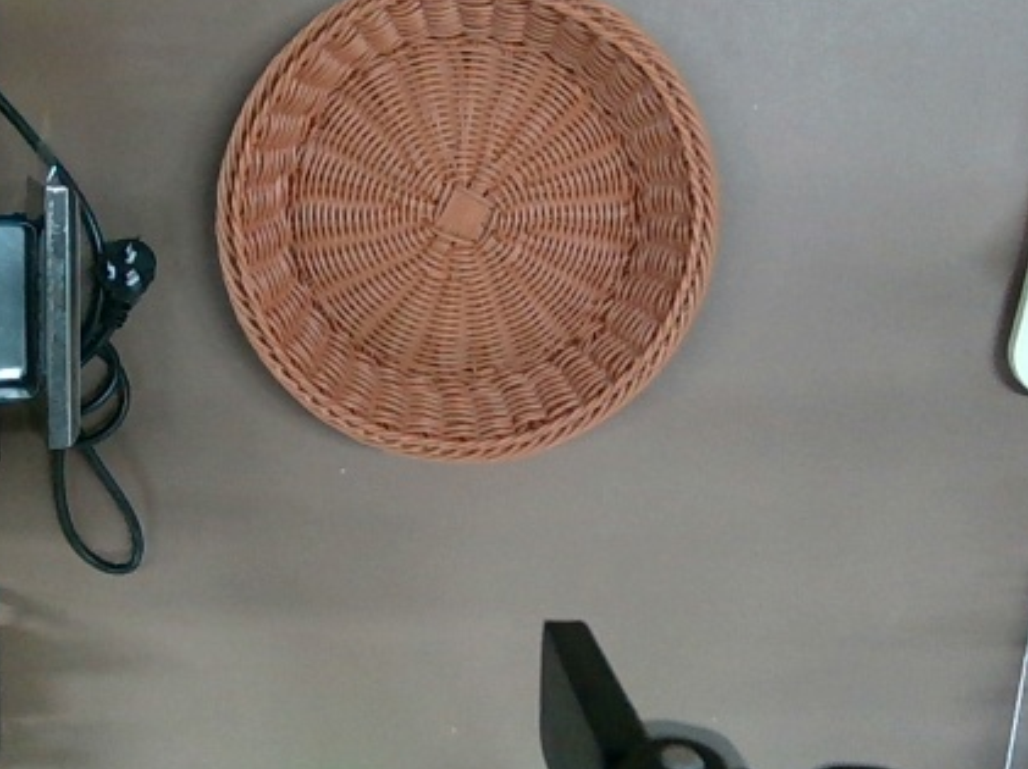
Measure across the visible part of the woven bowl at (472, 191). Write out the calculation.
Physical span ≈ 28.8 cm
Edges: (218, 214), (714, 214)
Span in pixels = 714 - 218 = 496 px
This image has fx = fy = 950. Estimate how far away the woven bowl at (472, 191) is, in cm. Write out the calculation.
Distance from the camera = focal length · physical span / span in pixels = 950 · 28.8 / 496 = 55.2 cm
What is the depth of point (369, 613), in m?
0.65
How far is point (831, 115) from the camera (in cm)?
60.0
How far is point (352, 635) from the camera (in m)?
0.66
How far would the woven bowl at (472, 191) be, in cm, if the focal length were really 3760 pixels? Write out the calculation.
Distance from the camera = focal length · physical span / span in pixels = 3760 · 28.8 / 496 = 218.3 cm
